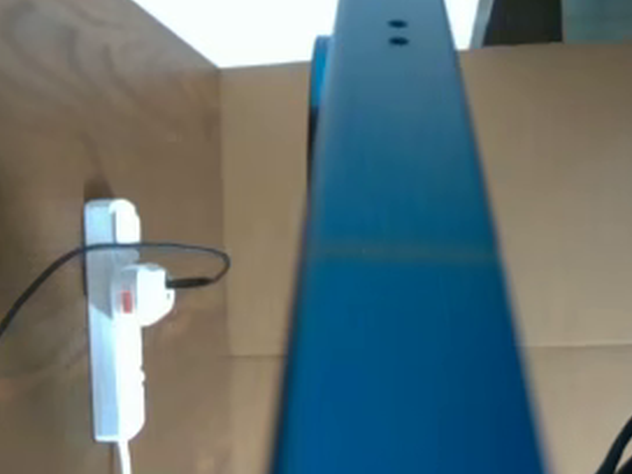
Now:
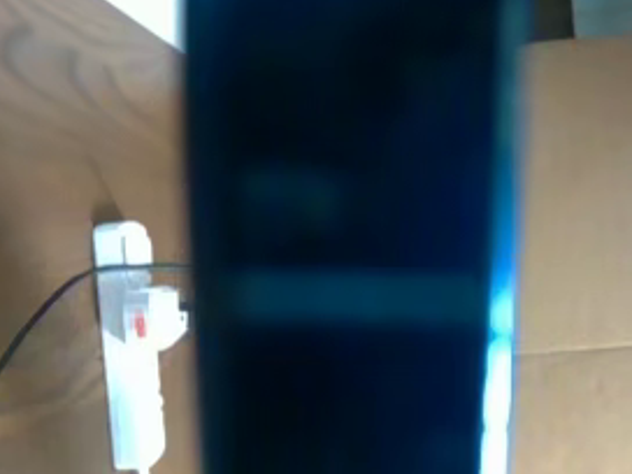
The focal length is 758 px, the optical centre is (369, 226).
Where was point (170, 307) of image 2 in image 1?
[156, 285]
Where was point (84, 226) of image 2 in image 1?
[77, 202]
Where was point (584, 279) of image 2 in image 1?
[560, 279]
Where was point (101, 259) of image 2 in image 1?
[91, 234]
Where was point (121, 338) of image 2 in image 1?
[108, 313]
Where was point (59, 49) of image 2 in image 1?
[59, 26]
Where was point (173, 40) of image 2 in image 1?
[169, 23]
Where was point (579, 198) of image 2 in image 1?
[560, 199]
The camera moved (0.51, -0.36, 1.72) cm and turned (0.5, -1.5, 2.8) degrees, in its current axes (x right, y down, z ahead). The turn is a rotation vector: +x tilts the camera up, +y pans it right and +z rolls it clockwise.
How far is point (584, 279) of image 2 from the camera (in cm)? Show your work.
Match in image 1: (560, 279)
Lens distortion: small
Without the rotation = (560, 279) rotated by (-0.5, 1.5, -2.8) degrees = (584, 276)
Disparity in y = 276 − 279 = -3 px, too small to triangulate
Depth ≈ 96.3 cm
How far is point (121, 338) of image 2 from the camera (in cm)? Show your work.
Match in image 1: (108, 313)
Lens distortion: small
Without the rotation = (108, 313) rotated by (-0.5, 1.5, -2.8) degrees = (134, 331)
Disparity in x = 134 − 121 = 13 px
Pixels from centre = 134 − 369 = -235 px
Depth = (focal length × move right − pixels from centre × move ahead) ÷ disparity = (758 × 0.51 − (-235) × 1.72) ÷ 13 = (386.58 − (-404.2)) ÷ 13 = 790.78 ÷ 13 = 60.8 cm
